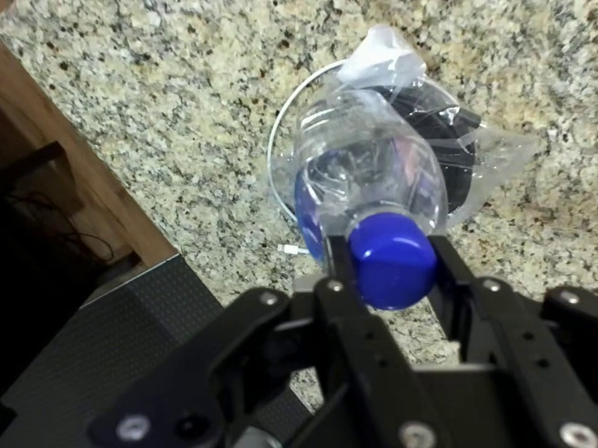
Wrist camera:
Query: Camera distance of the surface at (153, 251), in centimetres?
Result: 141.2 cm
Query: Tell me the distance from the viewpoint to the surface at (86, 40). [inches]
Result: 13.9 in
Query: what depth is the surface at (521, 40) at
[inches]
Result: 12.3 in
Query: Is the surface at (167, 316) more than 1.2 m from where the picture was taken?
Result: yep
